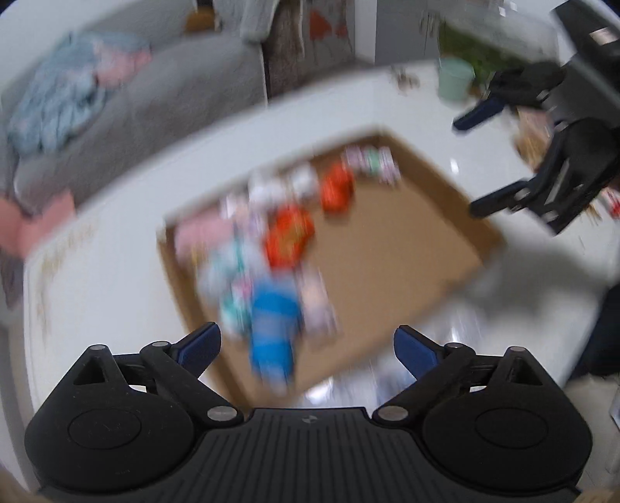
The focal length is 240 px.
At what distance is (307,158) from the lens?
285 millimetres

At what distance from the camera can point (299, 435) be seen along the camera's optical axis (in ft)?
0.15

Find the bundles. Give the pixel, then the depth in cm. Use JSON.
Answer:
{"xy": [286, 236], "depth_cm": 24.5}

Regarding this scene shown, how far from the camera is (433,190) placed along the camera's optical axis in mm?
269

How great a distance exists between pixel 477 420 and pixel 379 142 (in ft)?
1.14

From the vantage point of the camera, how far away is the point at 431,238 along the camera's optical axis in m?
0.26

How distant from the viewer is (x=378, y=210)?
0.906ft

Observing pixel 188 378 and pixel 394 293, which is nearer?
pixel 188 378

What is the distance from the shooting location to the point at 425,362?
0.292 feet

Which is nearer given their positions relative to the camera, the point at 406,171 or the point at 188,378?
the point at 188,378

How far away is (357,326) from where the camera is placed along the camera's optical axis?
8.66 inches

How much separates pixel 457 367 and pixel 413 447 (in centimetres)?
3.9

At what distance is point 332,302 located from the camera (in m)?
0.23

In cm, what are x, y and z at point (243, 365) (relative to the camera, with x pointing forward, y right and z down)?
(20.8, -6.3, 10.2)

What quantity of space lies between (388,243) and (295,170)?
0.14 m

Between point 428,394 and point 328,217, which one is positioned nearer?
point 428,394

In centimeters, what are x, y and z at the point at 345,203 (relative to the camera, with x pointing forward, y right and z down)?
(27.6, 4.2, -6.6)

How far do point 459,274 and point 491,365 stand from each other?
20.2cm
